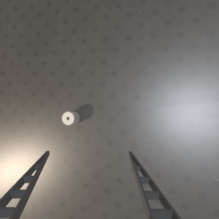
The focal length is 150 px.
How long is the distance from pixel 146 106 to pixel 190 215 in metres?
0.168

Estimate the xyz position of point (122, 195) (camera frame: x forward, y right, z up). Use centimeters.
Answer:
(25.0, 2.1, -13.8)

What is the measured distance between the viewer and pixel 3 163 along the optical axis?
11.63 inches

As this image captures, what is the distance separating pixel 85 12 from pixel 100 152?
0.249 metres

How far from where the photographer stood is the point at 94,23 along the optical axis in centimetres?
27.0

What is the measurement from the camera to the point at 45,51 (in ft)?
0.941

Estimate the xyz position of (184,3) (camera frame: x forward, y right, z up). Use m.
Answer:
(0.244, 0.113, 0.162)

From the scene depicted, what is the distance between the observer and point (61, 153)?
10.72 inches

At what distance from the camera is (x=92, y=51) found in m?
0.268

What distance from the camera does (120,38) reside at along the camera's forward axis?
0.853 ft

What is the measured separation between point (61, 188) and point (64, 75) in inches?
8.06

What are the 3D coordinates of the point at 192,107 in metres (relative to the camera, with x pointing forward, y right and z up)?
(0.236, 0.121, 0.004)

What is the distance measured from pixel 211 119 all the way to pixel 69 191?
255 mm

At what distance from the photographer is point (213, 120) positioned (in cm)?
23.1

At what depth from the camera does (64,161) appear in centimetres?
27.1

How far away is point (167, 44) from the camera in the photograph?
0.246m

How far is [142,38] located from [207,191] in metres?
0.247
